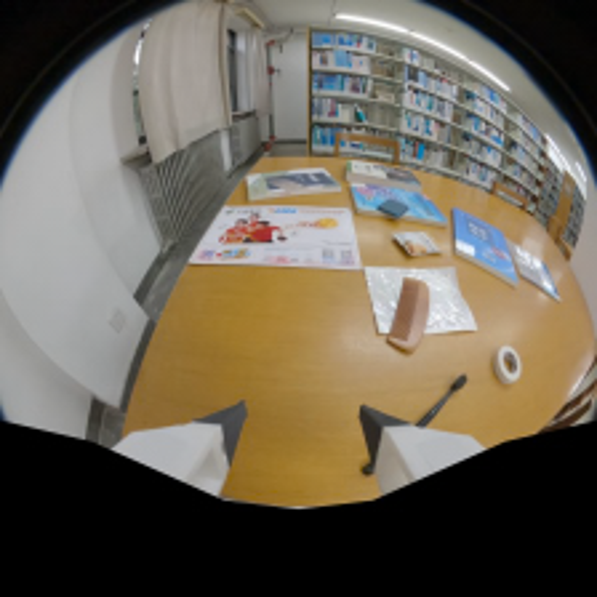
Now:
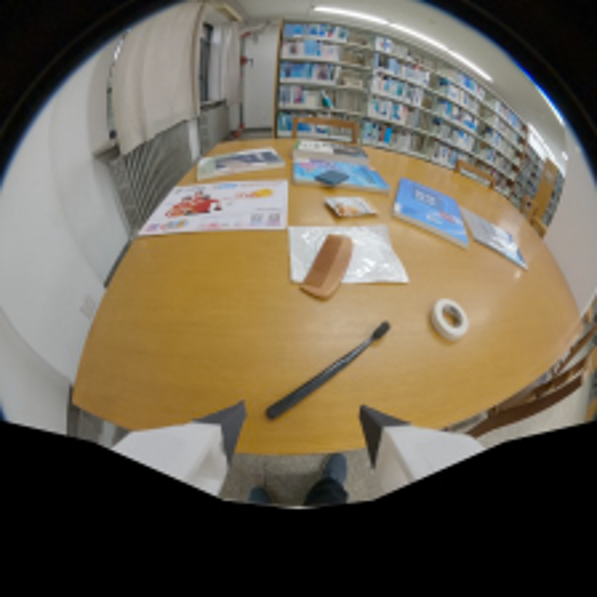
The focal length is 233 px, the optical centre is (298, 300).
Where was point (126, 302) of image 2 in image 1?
[187, 346]
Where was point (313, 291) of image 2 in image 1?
[400, 344]
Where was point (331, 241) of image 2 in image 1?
[408, 286]
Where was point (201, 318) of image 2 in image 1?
[286, 373]
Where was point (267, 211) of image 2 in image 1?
[338, 247]
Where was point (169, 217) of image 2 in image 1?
[224, 243]
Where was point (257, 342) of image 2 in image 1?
[350, 401]
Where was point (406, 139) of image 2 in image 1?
[438, 156]
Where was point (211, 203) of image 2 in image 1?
[273, 231]
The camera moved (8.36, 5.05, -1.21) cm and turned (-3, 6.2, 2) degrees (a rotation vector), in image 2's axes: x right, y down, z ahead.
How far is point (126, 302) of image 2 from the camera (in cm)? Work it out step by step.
Same point in image 1: (187, 346)
Lens distortion: too large to triangulate
Depth ~ 28.6 cm
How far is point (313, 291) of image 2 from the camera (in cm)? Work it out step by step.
Same point in image 1: (400, 344)
Lens distortion: too large to triangulate
Depth ~ 30.9 cm
